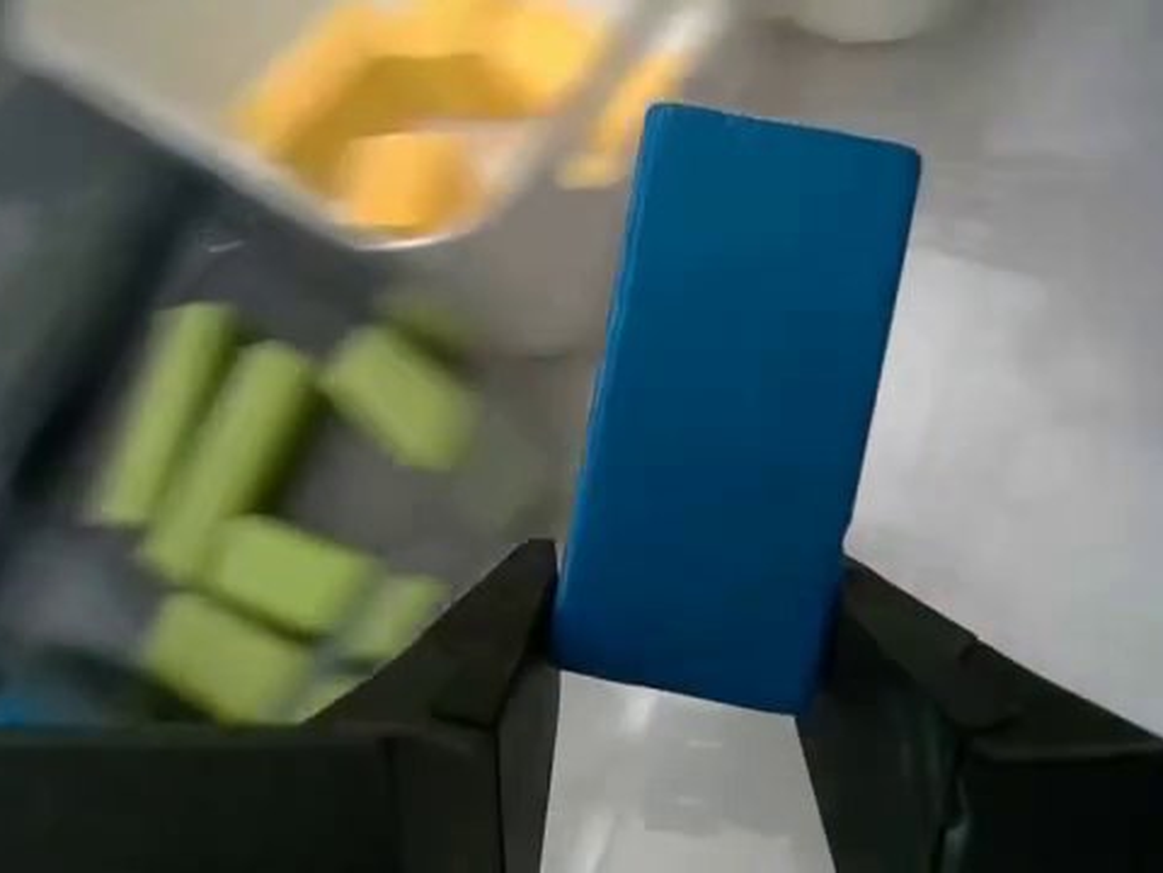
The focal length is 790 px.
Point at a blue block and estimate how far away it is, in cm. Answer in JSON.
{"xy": [769, 219], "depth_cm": 7.9}
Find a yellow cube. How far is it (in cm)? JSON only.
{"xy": [413, 190], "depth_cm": 25.7}
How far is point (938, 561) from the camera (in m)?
0.188
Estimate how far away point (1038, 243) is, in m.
0.202
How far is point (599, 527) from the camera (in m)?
0.082
